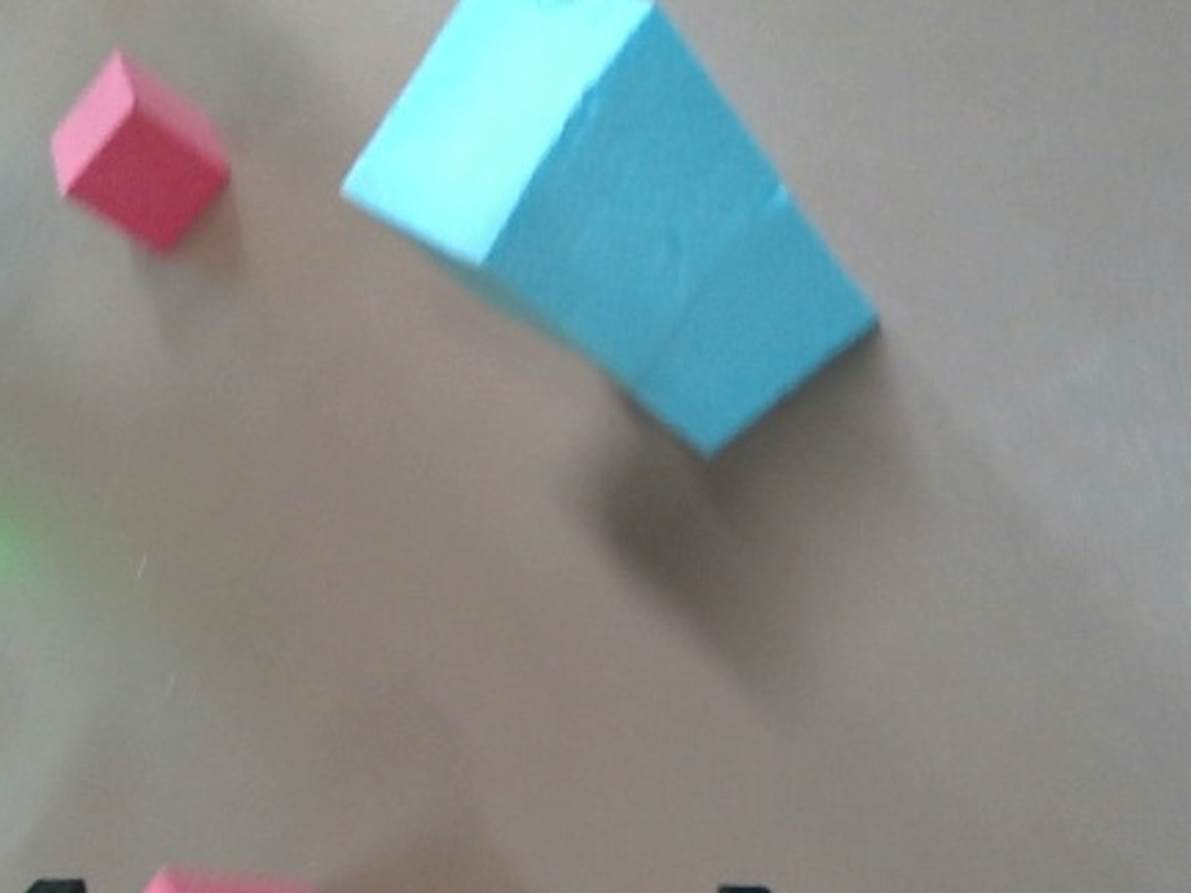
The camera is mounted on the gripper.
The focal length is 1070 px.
I'm curious how wide the blue cube is. [inches] No need to be exact.
=> 2 inches
wondering how long the blue cube is
[inches] No need to be exact.
=> 5 inches
